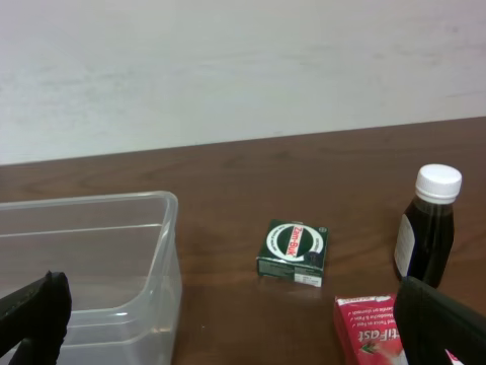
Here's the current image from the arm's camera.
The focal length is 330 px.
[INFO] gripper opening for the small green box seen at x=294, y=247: 6.0 centimetres
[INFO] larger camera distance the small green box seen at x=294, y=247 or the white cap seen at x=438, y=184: the small green box
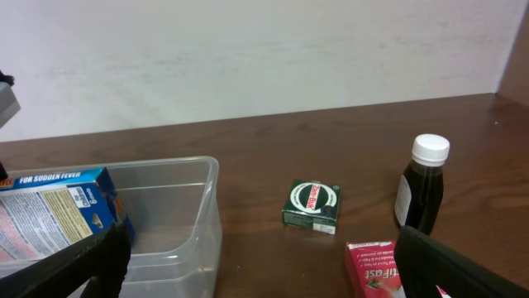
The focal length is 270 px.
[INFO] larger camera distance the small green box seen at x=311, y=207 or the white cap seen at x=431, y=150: the small green box
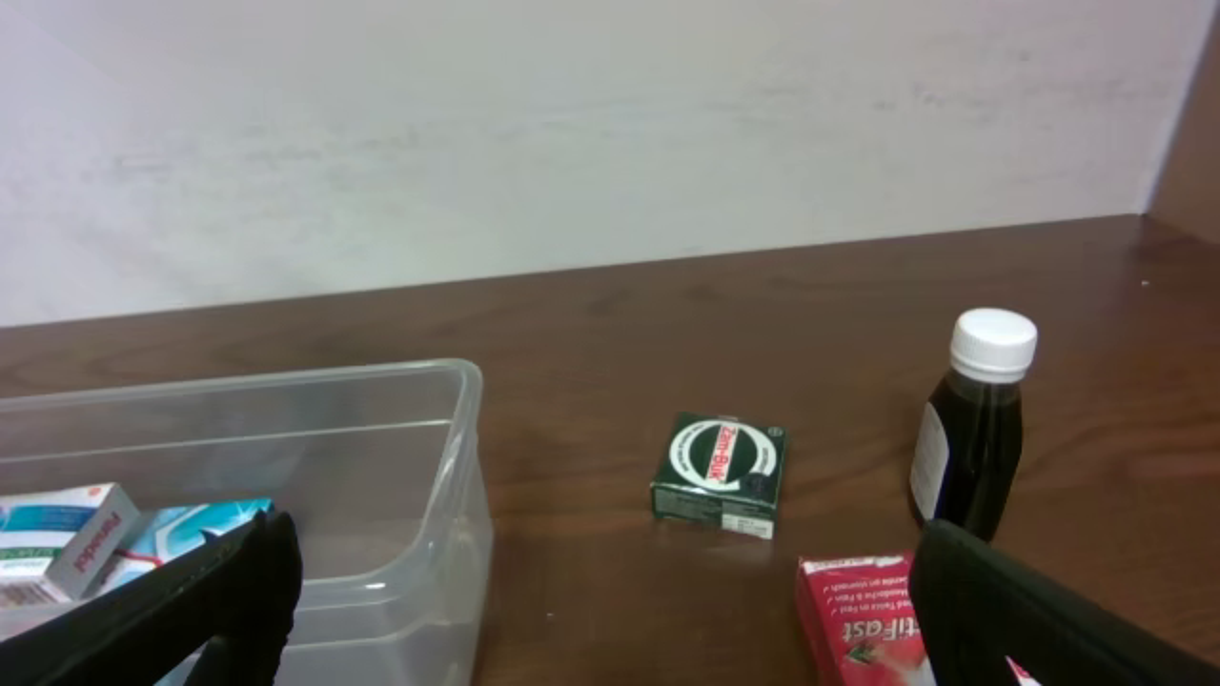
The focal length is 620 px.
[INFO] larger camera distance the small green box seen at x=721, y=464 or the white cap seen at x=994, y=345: the small green box
